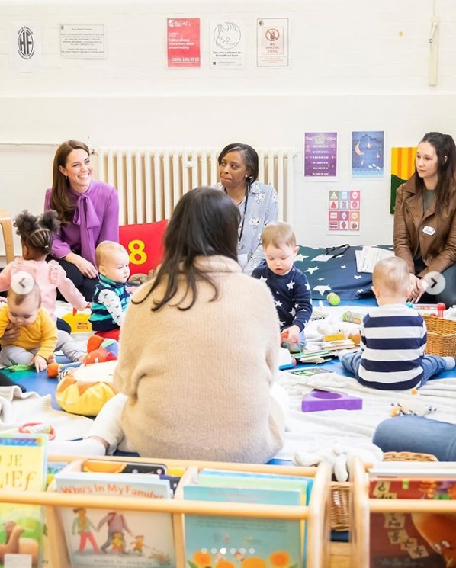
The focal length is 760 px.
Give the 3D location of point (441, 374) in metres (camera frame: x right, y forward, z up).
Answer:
(0.81, 2.88, -0.34)

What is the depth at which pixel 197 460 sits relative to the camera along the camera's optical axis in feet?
5.55

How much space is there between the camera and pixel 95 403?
2.49 meters

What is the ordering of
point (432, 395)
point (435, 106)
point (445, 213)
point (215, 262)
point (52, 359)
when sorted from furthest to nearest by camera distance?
point (435, 106) > point (445, 213) > point (52, 359) > point (432, 395) > point (215, 262)

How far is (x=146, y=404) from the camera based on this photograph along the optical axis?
70.1 inches

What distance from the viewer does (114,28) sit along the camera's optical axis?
5.07 m

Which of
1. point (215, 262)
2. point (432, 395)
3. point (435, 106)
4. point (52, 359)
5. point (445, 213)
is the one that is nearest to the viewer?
point (215, 262)

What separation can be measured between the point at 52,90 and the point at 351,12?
2.06m

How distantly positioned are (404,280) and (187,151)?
2719mm

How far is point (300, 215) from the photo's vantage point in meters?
5.14

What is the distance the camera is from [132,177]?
5.13m

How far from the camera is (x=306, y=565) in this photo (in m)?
1.37

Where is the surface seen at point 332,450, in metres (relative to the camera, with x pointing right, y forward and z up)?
(0.28, 2.05, -0.45)

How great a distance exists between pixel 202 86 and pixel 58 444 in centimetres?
355

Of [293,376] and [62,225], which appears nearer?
[293,376]

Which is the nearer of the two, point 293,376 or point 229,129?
point 293,376

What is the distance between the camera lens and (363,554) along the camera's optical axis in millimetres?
1317

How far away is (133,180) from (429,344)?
2.76m

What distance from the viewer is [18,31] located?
5117 millimetres

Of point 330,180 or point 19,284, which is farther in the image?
point 330,180

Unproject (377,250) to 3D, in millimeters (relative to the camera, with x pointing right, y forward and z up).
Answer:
(908, 4609, 204)

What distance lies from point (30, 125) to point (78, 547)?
418 centimetres

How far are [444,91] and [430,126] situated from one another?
0.78 ft
